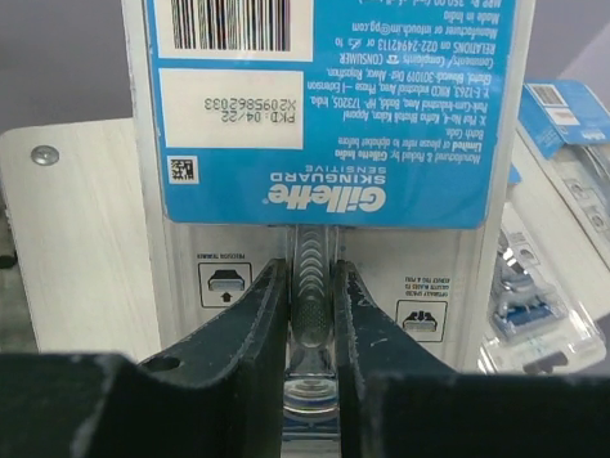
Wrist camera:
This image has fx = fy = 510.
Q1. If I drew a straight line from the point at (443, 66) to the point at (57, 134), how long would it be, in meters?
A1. 0.209 m

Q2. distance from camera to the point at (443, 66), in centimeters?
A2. 11.4 cm

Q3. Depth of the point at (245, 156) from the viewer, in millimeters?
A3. 128 mm

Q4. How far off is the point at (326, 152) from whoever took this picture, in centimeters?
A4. 12.7 cm

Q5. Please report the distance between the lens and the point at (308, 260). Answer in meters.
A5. 0.140 m

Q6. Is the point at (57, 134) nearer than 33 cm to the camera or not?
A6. yep

